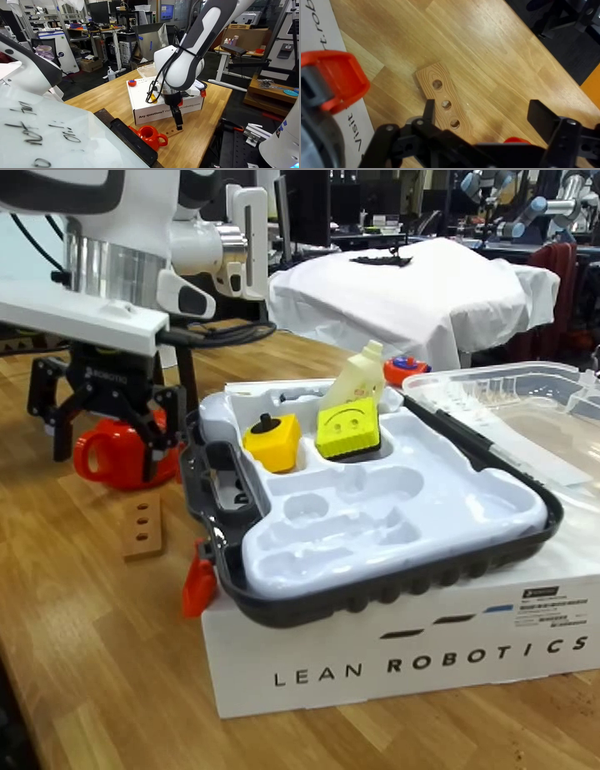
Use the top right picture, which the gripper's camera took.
Query: Work out how far the wooden block at [441, 94] is from the camera's viewpoint. [inches] Return JSON.
Result: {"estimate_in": 8.7}
Query: Estimate depth: the point at [360, 107]. [inches] Return JSON.
Result: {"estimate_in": 8.0}
Query: For this image, determine the depth of the point at [309, 54]. [inches] Return JSON.
Result: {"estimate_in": 3.2}
Query: Find the depth of the point at [451, 46]. [inches] Return JSON.
Result: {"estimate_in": 8.9}
Query: Check whether the distance from the camera to the point at [444, 46] exceeds 4.1in. Return JSON.
Result: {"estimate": true}
Query: how far apart the wooden block at [441, 94] and the point at [309, 54]
[inches] Return JSON.
Result: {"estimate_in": 6.1}
Query: Need the farther of the point at [444, 7] and the point at [528, 87] from the camera. Return JSON.
Result: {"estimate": "point at [528, 87]"}
Query: What is the distance between the camera and the point at [441, 37] (inches)? Return JSON.
Result: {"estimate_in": 8.8}
